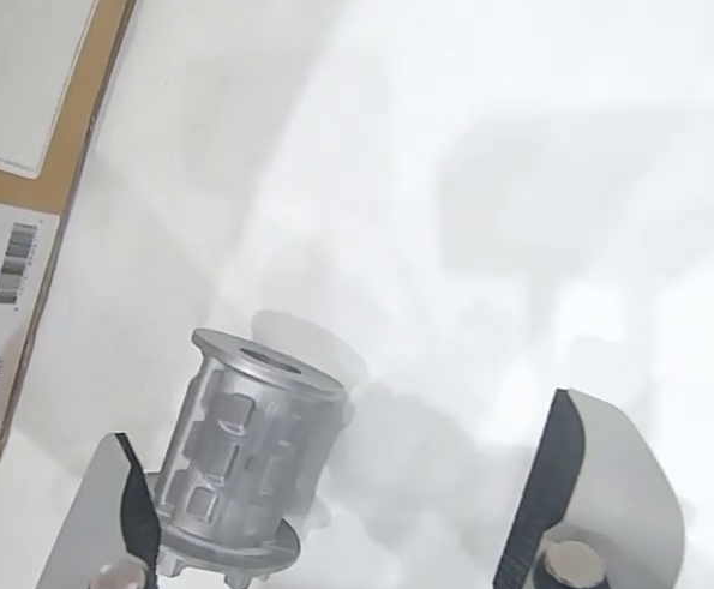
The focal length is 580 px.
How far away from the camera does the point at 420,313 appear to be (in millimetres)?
182

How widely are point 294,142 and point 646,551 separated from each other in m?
0.164

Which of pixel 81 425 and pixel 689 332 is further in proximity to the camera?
pixel 81 425

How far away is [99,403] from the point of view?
0.779 feet

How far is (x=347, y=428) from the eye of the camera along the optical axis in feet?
0.621

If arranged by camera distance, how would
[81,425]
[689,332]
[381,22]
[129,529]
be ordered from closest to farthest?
[129,529], [689,332], [381,22], [81,425]

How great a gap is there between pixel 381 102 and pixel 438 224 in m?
0.043

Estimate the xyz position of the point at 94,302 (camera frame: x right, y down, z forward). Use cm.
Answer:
(-10.8, 0.6, 23.9)

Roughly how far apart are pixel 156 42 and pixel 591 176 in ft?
0.540

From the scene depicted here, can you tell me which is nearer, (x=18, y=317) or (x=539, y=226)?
(x=539, y=226)

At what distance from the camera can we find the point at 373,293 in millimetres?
190

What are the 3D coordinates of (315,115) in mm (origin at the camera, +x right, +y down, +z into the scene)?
(-15, -55, 200)

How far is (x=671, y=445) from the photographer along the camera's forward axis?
0.148 m

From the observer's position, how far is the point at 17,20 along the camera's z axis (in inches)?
8.01

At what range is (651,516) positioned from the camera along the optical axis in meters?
0.080

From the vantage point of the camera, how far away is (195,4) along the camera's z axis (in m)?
0.223

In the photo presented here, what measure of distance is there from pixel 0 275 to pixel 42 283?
0.059 ft
